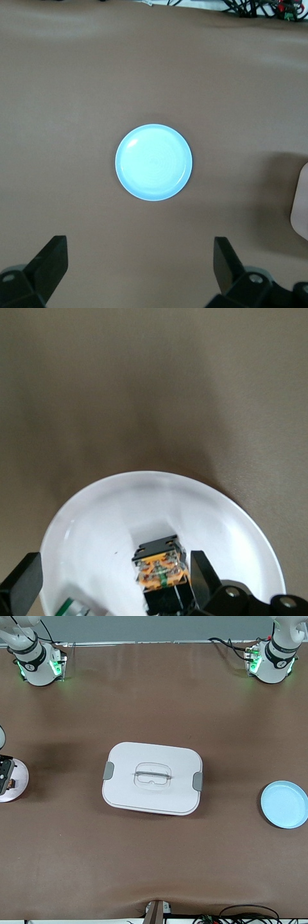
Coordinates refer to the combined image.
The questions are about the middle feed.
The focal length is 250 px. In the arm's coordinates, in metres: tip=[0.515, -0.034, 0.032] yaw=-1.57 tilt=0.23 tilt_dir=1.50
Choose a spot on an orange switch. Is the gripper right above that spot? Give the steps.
Orange switch: pixel (162, 570)
Where the gripper would land: (129, 534)
Error right in the picture ≈ 0.029 m
Error up in the picture ≈ -0.014 m
Picture right, in the arm's axes = (cos(yaw), sin(yaw)) = (cos(-1.57), sin(-1.57)) = (0.001, -1.000)
Picture up, in the arm's axes = (-sin(yaw), cos(yaw)) = (1.000, 0.001)
Move = error right × picture right + error up × picture up = 0.029 × (0.001, -1.000) + (-0.014) × (1.000, 0.001) = (-0.014, -0.029) m
Goal = tip + move = (0.515, -0.034) + (-0.014, -0.029) = (0.501, -0.063) m
Distance to move = √((-0.014)² + (-0.029)²) = 0.032 m
Lined up (within 0.02 m)? 0.032 ≥ 0.02, so no
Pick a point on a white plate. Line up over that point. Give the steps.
White plate: pixel (93, 534)
Where the gripper would land: (129, 534)
Error right in the picture ≈ -0.030 m
Error up in the picture ≈ -0.002 m
Picture right, in the arm's axes = (cos(yaw), sin(yaw)) = (cos(-1.57), sin(-1.57)) = (0.001, -1.000)
Picture up, in the arm's axes = (-sin(yaw), cos(yaw)) = (1.000, 0.001)
Move = error right × picture right + error up × picture up = -0.030 × (0.001, -1.000) + (-0.002) × (1.000, 0.001) = (-0.002, 0.030) m
Goal = tip + move = (0.515, -0.034) + (-0.002, 0.030) = (0.513, -0.004) m
Distance to move = √((-0.002)² + 0.030²) = 0.030 m
Lined up already (within 0.02 m)? 0.030 ≥ 0.02, so no
